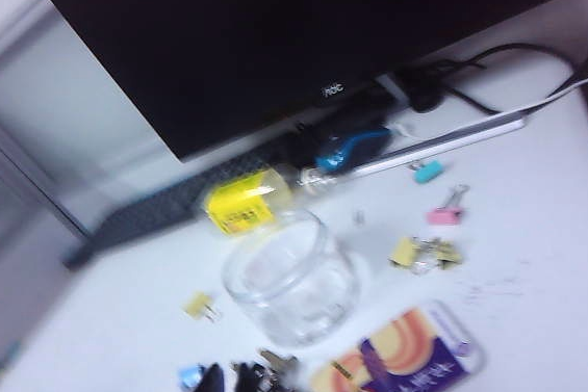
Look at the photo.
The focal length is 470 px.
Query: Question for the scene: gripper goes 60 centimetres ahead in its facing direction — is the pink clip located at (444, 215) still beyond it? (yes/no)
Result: No
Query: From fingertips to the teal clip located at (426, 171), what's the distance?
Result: 39.6 centimetres
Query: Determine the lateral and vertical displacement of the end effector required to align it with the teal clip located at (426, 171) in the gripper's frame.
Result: Right 14.6 centimetres; down 14.5 centimetres
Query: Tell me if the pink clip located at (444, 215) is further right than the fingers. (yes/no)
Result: Yes
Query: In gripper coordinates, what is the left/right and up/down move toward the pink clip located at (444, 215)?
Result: Right 14.4 centimetres; down 14.7 centimetres
